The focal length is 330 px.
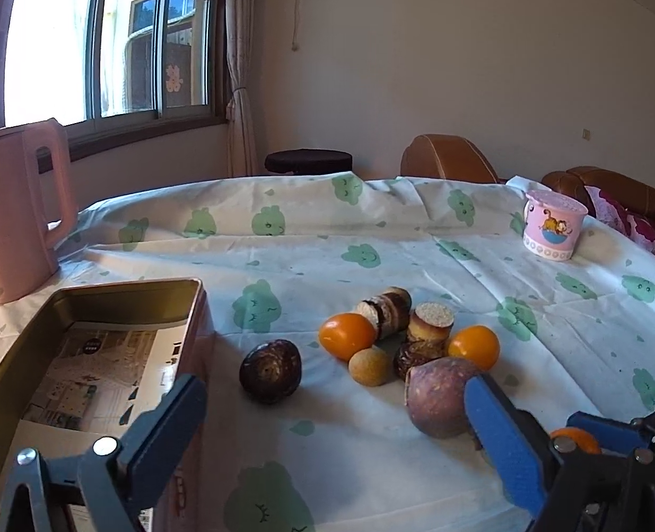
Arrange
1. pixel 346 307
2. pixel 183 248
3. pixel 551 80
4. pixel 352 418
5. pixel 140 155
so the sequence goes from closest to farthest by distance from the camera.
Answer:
1. pixel 352 418
2. pixel 346 307
3. pixel 183 248
4. pixel 140 155
5. pixel 551 80

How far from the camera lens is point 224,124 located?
2.145 metres

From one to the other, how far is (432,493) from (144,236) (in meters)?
0.414

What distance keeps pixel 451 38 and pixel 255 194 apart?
8.015 ft

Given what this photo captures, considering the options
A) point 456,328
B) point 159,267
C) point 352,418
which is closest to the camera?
point 352,418

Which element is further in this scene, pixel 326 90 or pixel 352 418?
pixel 326 90

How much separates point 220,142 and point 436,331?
2.290 meters

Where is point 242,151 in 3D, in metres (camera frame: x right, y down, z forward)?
(-0.622, -0.840, 2.225)

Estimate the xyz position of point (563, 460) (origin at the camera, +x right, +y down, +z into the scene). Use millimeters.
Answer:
(57, 46, 52)

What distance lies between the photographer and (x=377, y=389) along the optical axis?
0.652 feet

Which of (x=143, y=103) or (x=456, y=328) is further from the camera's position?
(x=143, y=103)

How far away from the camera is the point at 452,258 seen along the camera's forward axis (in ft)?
1.221

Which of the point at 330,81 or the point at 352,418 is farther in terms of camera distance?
the point at 330,81

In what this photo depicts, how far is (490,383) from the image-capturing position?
0.095m

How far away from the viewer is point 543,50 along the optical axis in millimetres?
1742

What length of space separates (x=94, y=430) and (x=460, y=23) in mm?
2844

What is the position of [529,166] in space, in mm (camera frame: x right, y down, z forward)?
(1660, -853, 2221)

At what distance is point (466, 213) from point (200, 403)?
0.456 metres

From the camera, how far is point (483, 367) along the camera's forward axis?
0.644ft

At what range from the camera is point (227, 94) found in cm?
206.2

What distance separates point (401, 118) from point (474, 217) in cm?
213.1

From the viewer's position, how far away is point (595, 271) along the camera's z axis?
0.354m

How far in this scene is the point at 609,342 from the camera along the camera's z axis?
0.226m
